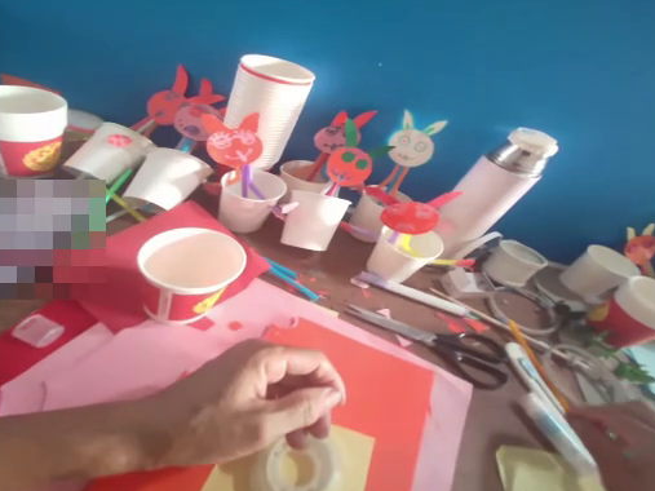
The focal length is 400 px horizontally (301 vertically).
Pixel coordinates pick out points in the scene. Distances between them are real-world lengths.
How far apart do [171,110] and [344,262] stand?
0.305 m

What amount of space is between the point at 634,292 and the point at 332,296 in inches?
12.72

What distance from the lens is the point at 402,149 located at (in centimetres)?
44.8

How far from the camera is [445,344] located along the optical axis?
0.424m

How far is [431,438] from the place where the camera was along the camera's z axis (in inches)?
13.81

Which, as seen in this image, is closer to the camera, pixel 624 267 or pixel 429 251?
pixel 429 251

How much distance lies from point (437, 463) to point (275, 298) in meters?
0.205

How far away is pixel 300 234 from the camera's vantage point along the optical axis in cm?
43.5

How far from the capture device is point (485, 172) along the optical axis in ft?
1.291

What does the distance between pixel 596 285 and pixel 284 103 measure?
498 mm

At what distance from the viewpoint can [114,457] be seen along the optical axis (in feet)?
0.703

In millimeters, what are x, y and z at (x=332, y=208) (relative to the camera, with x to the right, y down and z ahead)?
(5, -53, 434)

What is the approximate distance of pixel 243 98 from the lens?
0.369 metres

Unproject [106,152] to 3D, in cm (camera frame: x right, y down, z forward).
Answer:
(-22.7, -12.7, 40.9)

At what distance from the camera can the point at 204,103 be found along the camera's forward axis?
43.4 cm

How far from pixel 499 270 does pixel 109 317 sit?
0.422 meters

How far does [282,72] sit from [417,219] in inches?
9.08

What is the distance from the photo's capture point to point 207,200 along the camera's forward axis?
17.77 inches

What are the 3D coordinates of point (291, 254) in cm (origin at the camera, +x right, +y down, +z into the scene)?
(-4.0, 1.1, 46.2)

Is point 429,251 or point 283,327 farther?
point 429,251
